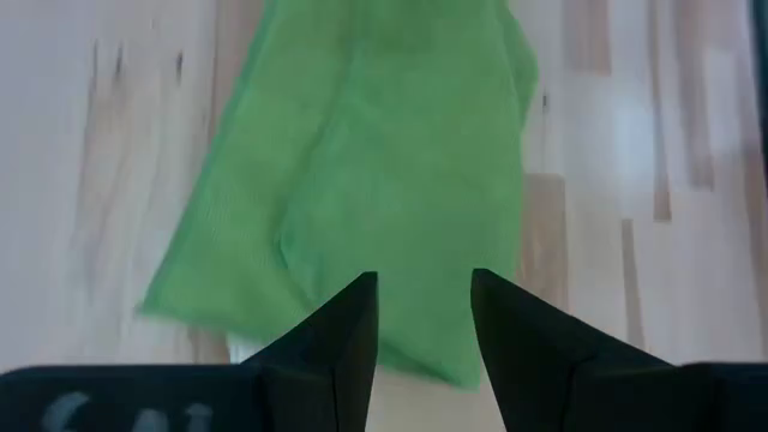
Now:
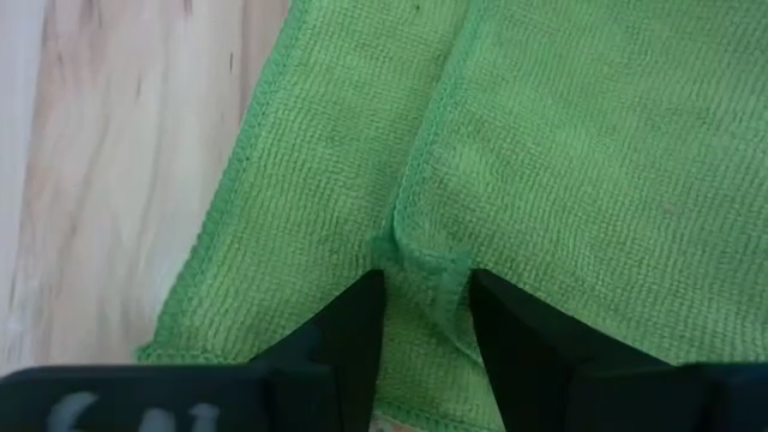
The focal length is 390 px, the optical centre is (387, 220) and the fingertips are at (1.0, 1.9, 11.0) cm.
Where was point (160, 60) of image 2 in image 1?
[160, 114]
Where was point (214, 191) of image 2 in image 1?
[185, 208]
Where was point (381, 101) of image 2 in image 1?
[287, 149]
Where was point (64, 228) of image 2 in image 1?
[97, 226]
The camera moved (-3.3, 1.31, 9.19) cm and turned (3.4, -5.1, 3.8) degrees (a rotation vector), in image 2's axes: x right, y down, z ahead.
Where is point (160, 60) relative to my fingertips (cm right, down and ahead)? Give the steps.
Match in image 1: (160, 114)
Lens distortion: small
With the camera's turn undone = (160, 114) rotated by (-3.4, 5.1, -3.8) degrees = (201, 156)
Disparity in y = 156 − 60 = 96 px
Pixels from centre = 156 − 220 = -64 px
Depth = (focal length × move down − pixels from centre × move ahead) / disparity = (390 × 1.31 − (-64) × 9.19) / 96 = (510.9 − (-588.16)) / 96 = 1099.06 / 96 = 11.4 cm
Right of the camera = (x − centre x) × depth / focal length = (160 − 387) × 11.4 / 390 = -6.6 cm
Down from the camera = (y − centre y) × depth / focal length = (60 − 220) × 11.4 / 390 = -4.7 cm
Offset = (right, down, depth) − fingertips = (-6.6, -4.7, 11.4) − (1.0, 1.9, 11.0) = (-7.6, -6.6, 0.4) cm
Between the fingers? no
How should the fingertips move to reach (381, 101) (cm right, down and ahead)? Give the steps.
Match in image 1: (287, 149)
Lens distortion: small
With the camera's turn undone = (287, 149) rotated by (-3.4, 5.1, -3.8) degrees = (320, 179)
Disparity in y = 179 − 101 = 78 px
Pixels from centre = 179 − 220 = -41 px
Depth = (focal length × move down − pixels from centre × move ahead) / disparity = (390 × 1.31 − (-41) × 9.19) / 78 = (510.9 − (-376.79)) / 78 = 887.69 / 78 = 11.4 cm
Right of the camera = (x − centre x) × depth / focal length = (381 − 387) × 11.4 / 390 = -0.2 cm
Down from the camera = (y − centre y) × depth / focal length = (101 − 220) × 11.4 / 390 = -3.5 cm
Offset = (right, down, depth) − fingertips = (-0.2, -3.5, 11.4) − (1.0, 1.9, 11.0) = (-1.2, -5.4, 0.4) cm
Between the fingers? no
